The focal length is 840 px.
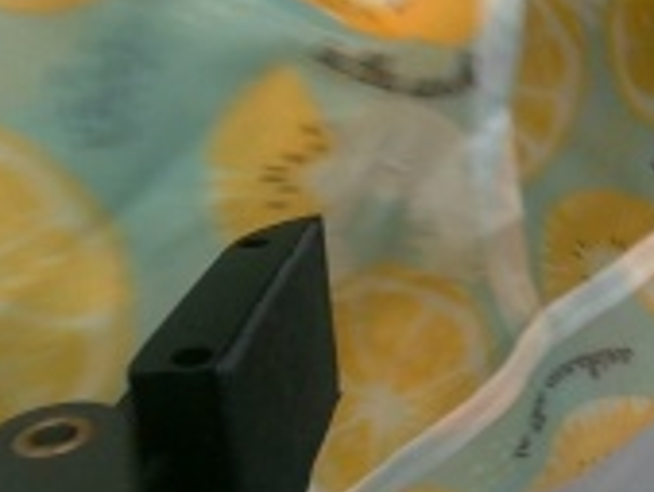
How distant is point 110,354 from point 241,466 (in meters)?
0.061

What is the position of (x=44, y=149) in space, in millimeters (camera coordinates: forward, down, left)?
(142, -15, 42)

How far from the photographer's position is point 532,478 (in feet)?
0.539

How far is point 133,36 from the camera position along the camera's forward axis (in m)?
0.143

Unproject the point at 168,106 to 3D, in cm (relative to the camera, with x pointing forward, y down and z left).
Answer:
(14.4, -2.2, 2.4)

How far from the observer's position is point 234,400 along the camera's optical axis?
0.077 metres

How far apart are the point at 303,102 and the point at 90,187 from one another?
3.6 centimetres

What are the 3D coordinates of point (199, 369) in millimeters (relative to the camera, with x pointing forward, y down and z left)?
(76, 11, 11)

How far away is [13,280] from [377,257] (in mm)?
58

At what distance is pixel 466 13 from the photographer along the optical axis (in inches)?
5.79

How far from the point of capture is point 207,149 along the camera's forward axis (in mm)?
144

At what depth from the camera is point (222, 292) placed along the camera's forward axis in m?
0.091

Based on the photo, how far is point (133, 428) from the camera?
0.077 m

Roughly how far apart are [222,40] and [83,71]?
22 millimetres

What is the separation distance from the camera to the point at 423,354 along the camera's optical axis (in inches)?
6.28

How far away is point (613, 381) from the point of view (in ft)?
0.527
